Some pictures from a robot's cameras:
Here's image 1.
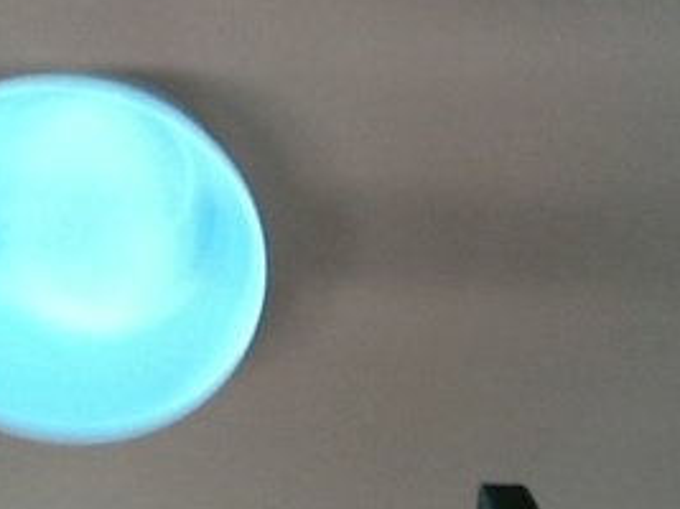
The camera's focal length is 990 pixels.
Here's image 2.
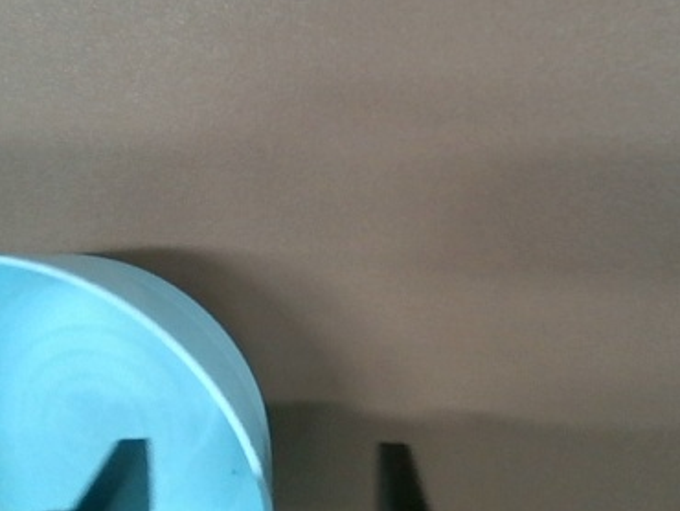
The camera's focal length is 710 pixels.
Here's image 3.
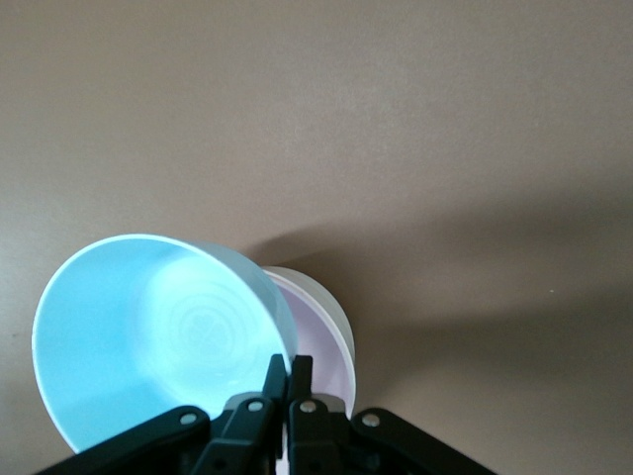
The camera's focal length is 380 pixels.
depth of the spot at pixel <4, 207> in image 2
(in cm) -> 18.3cm.
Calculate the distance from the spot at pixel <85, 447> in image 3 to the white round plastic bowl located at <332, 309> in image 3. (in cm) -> 12.7cm.
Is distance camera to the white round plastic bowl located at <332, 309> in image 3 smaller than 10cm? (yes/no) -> No.
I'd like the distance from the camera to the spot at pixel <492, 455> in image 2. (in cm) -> 18.2cm.
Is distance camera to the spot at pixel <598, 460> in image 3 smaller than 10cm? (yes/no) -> No.
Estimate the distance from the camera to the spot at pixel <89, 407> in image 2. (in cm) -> 18.9cm.
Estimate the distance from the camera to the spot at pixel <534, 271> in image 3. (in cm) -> 19.9cm.
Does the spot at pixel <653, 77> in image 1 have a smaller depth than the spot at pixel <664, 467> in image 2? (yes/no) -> No.
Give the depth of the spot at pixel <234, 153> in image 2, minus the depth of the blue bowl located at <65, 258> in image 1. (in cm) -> -16.2cm.
